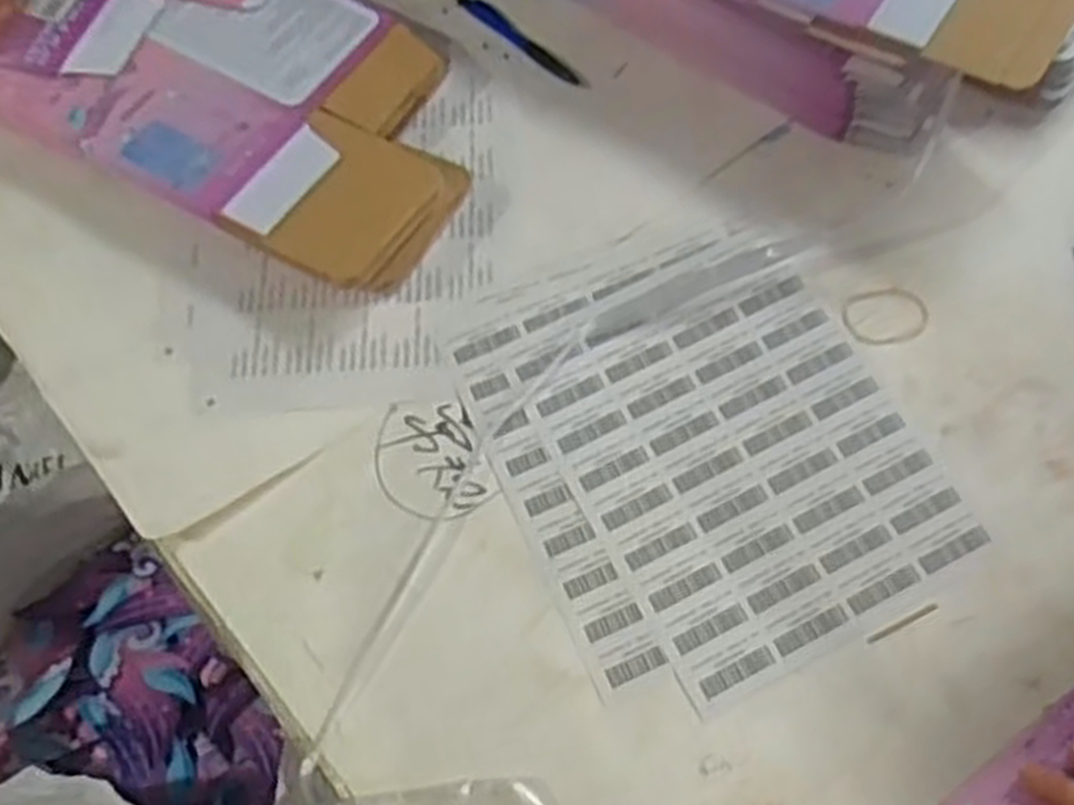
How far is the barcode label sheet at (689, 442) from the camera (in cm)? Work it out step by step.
Opposite edges: (559, 279), (760, 682)
Actual size ≈ 27.6 cm
Size in the image = √((760 − 559)² + (682 − 279)²) = 450 px
Focal length ≈ 1030 px
Depth = focal length × actual size ÷ size in the image = 1030 × 27.6 ÷ 450 = 63.2 cm
